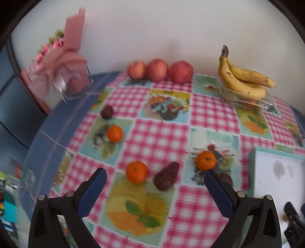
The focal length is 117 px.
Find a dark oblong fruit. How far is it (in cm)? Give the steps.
Location: (166, 178)
Opposite edges: (162, 168), (174, 184)
Apparent size = sqrt((174 - 162)**2 + (184 - 168)**2) = 20 px
Physical size ~ 3.0 cm
Depth = focal length * physical size / apparent size = 117 * 3.0 / 20 = 17.6 cm
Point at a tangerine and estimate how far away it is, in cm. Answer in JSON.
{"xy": [114, 134], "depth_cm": 22.6}
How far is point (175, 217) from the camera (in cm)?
15.4
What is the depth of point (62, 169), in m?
0.22
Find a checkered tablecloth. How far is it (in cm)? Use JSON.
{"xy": [158, 137], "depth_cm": 23.9}
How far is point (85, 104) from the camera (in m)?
0.34
